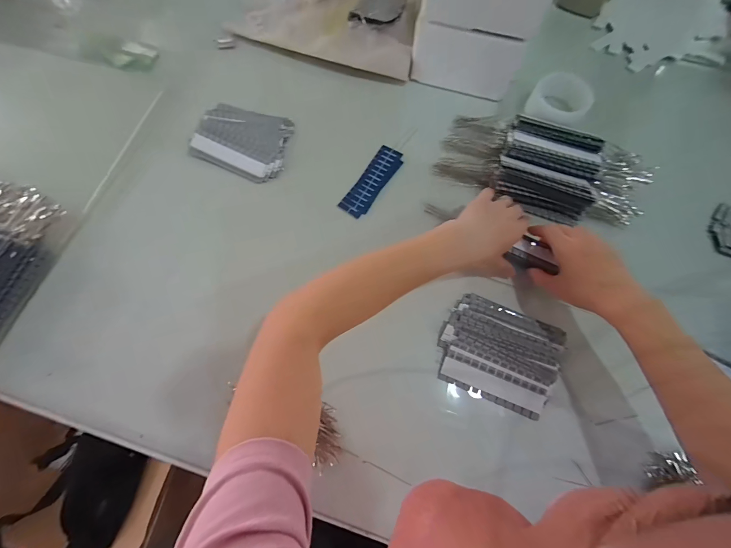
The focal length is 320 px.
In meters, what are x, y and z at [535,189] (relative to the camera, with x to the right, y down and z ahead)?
(0.243, -0.121, 0.460)

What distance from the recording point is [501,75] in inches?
20.70

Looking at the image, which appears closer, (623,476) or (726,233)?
(623,476)

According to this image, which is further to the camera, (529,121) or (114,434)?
(529,121)

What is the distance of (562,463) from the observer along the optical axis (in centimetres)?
38.0

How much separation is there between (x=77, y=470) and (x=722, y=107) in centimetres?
134.6

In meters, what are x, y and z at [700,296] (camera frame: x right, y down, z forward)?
(0.596, 0.040, 0.572)

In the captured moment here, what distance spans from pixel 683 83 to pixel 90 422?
115.8 centimetres

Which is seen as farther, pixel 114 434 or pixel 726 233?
pixel 726 233

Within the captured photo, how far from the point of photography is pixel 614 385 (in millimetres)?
409

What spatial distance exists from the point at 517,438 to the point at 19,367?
2.052 feet

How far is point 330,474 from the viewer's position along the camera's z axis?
1.200 ft

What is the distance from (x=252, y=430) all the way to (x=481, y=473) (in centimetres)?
32.5

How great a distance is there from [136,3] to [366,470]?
0.96 m

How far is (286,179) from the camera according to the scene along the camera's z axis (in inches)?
23.18

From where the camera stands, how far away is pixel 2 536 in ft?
1.99

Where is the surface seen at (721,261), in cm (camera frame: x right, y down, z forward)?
(54.3, -1.9, 49.1)

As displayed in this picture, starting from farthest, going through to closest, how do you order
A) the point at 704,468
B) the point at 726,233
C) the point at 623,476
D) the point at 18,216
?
1. the point at 726,233
2. the point at 18,216
3. the point at 623,476
4. the point at 704,468

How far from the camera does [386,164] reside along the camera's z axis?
51.3 cm

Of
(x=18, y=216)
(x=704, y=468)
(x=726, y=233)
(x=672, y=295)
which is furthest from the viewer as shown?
(x=672, y=295)

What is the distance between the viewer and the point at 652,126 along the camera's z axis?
83.5cm

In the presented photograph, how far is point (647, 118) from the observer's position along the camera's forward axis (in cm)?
84.2

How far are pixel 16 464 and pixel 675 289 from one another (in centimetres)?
134.1
